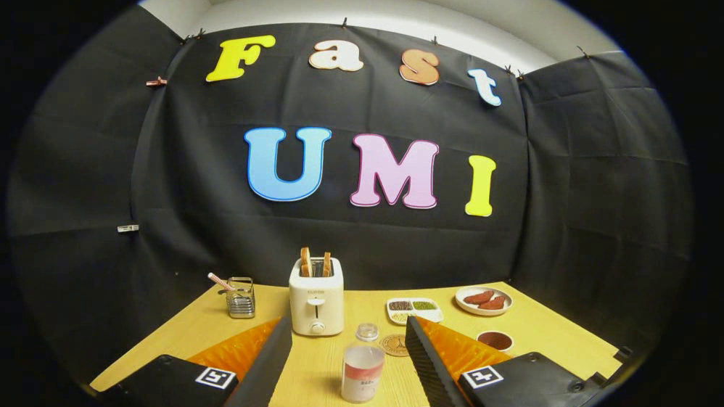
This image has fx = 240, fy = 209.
### Estimate how far from the lens point (276, 100) is. Give it in mm.
About 782 mm.

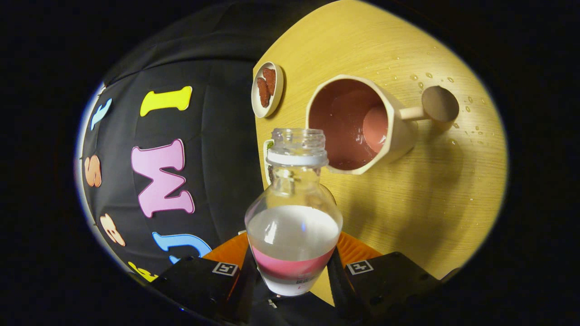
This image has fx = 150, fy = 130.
### Estimate how far from the lens the beige cup at (362, 124) is. Give it in mm.
About 161 mm.

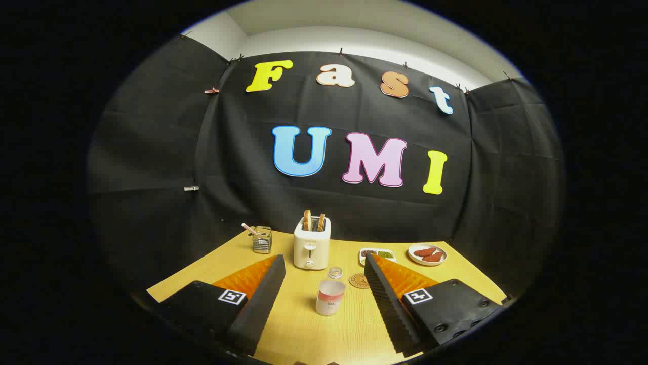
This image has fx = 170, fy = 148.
### Estimate how far from the lens the white toaster at (312, 243) is. Give it in mm.
About 499 mm.

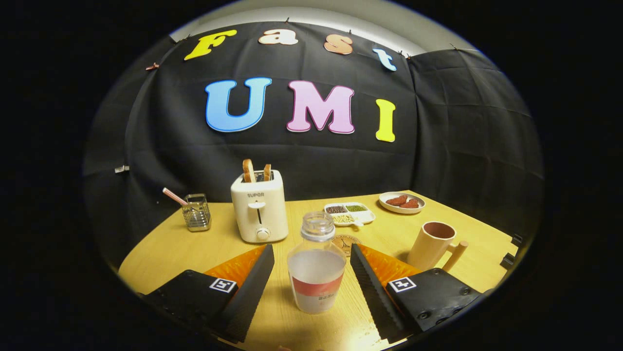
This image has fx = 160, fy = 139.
### Estimate how far from the lens point (254, 74) is. Give it in mm.
About 536 mm.

